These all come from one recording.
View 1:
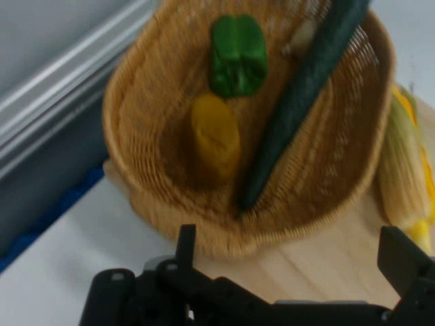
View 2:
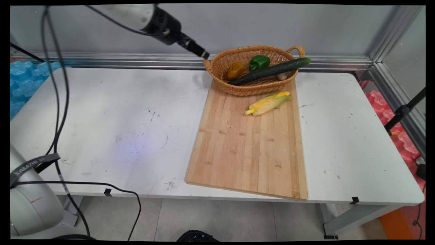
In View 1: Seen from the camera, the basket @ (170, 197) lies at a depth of 42 centimetres.
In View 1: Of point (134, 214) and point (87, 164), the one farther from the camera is point (87, 164).
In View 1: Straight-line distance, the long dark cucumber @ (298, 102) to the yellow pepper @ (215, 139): 10 centimetres.
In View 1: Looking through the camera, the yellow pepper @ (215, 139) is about 39 centimetres away.
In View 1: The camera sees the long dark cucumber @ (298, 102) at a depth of 42 centimetres.
